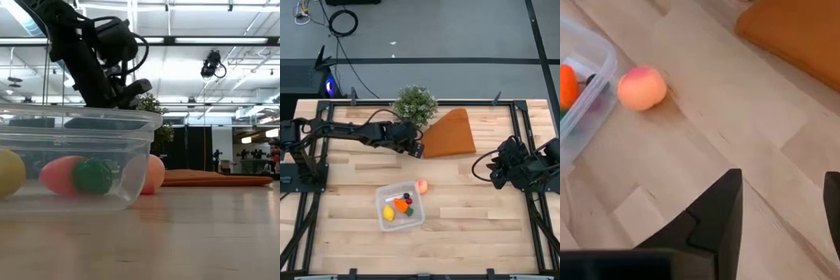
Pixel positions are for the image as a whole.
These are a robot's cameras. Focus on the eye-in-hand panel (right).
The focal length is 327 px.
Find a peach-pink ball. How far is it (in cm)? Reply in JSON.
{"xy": [642, 88], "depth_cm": 35.9}
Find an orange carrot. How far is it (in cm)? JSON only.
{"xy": [560, 89], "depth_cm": 38.0}
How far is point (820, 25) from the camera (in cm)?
38.0
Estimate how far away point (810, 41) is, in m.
0.376
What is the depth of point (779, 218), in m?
0.330
